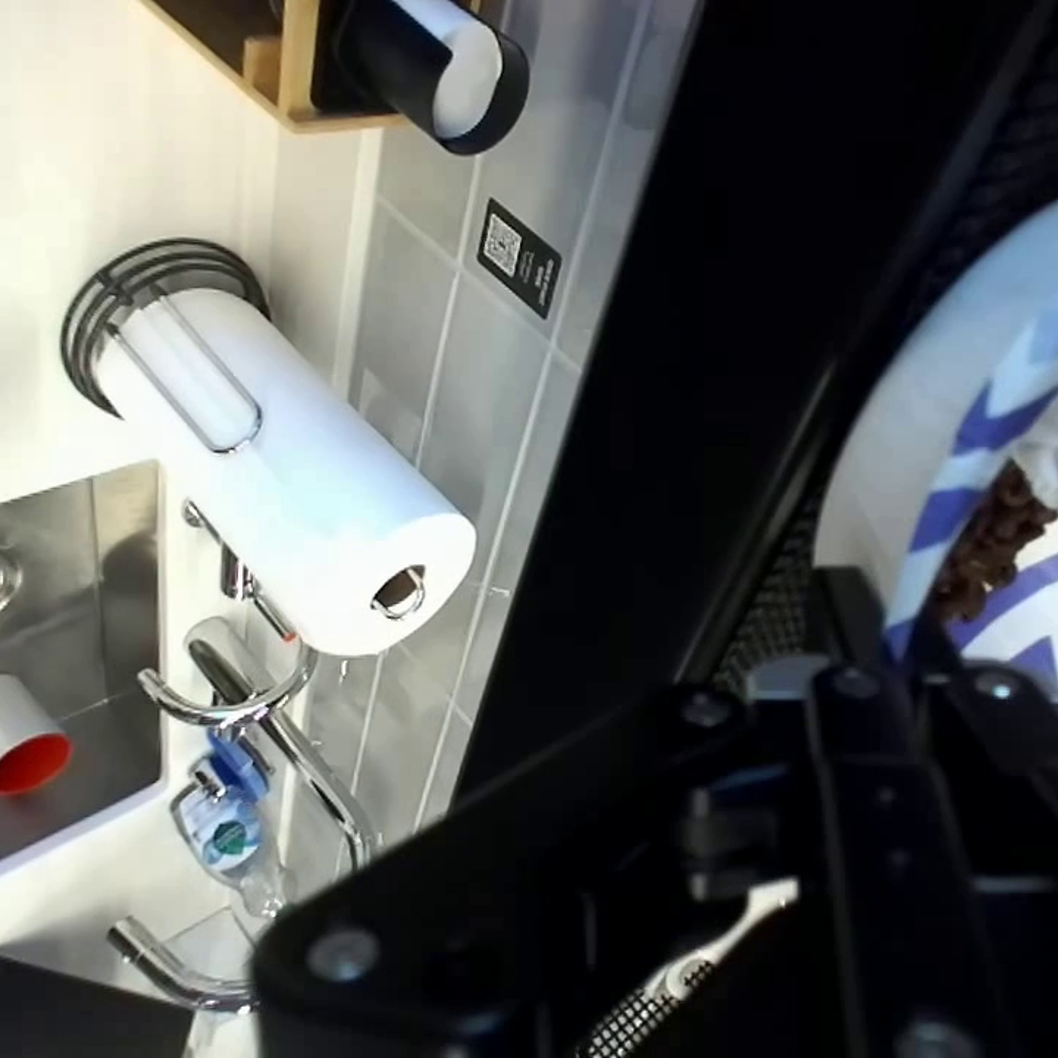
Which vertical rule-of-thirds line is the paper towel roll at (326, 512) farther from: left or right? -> Right
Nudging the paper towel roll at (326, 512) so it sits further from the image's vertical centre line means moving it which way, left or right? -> Left
